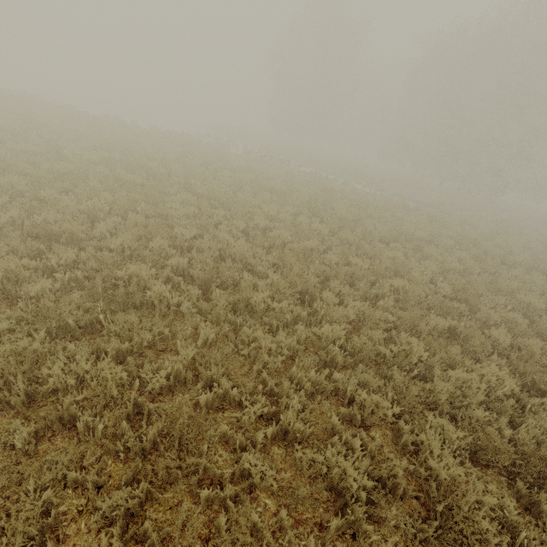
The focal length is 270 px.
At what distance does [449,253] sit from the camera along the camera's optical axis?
36.0ft

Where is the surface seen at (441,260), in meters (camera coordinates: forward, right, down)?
(10.23, 6.28, -0.50)

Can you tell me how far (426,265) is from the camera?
8875mm

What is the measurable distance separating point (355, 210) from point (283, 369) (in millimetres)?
10103

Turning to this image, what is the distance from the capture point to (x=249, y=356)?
4438 mm

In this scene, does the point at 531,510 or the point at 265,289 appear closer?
the point at 531,510

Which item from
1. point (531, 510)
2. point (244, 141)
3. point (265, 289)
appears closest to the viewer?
point (531, 510)

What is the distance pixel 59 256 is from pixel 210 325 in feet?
10.6

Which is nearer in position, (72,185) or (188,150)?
(72,185)

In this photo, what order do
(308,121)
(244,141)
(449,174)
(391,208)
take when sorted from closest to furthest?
(391,208)
(449,174)
(244,141)
(308,121)

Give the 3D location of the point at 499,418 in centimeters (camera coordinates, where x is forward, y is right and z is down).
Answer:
(425, 352, 225)

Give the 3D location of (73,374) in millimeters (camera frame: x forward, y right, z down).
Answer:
(3295, -2415, 1220)

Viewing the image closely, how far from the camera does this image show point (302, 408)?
3715 mm

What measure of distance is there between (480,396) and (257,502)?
375 centimetres

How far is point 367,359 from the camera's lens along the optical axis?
15.7 ft

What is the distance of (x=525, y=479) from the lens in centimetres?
342

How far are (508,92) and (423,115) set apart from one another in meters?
11.5

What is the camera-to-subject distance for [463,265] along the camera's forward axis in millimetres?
9672

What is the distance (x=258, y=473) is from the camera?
2.87 m

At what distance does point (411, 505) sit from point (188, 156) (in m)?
16.2

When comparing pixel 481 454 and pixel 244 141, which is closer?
pixel 481 454
